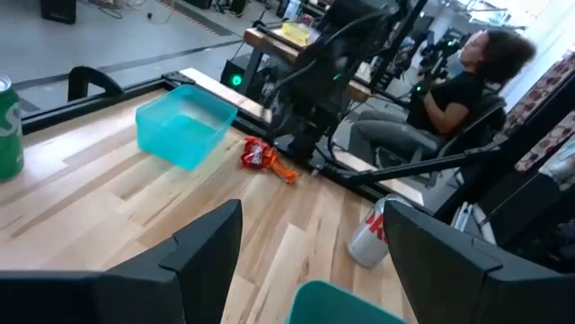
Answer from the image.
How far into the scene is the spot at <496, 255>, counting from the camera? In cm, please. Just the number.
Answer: 6.6
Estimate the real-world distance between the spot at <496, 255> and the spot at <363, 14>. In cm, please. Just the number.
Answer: 41.8
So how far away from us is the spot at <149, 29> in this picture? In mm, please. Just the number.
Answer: 3527
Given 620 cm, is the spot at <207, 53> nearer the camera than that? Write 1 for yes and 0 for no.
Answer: 1
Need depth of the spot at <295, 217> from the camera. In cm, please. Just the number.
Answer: 53.3
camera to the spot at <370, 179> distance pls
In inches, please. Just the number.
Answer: 26.4
